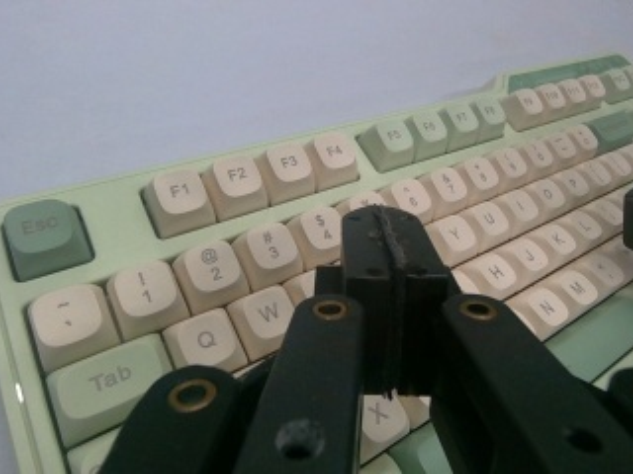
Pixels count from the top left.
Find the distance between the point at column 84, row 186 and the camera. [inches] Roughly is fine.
about 5 inches
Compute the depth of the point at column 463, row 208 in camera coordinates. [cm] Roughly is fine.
about 17 centimeters
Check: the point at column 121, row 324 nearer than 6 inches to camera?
yes
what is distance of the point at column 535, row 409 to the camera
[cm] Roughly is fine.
about 5 centimeters
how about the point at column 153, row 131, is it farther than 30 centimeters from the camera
no
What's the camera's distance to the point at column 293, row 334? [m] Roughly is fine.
about 0.07 meters
